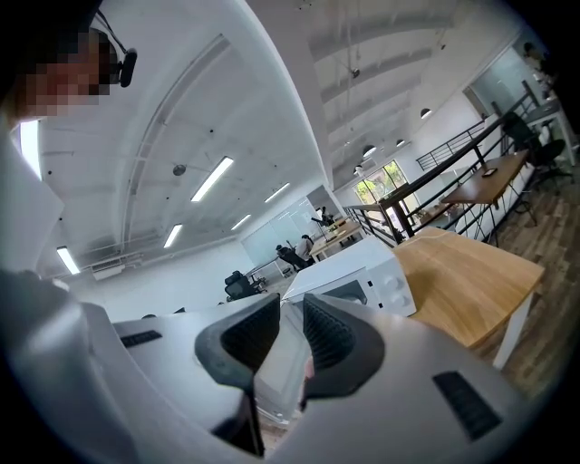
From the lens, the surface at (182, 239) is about 449.1 centimeters away.
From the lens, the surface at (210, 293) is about 452.3 centimeters away.
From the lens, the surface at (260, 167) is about 424.0 centimeters away.
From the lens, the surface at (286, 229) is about 604.6 centimeters away.
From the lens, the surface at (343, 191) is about 613.1 centimeters away.
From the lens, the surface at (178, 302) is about 351.9 centimeters away.
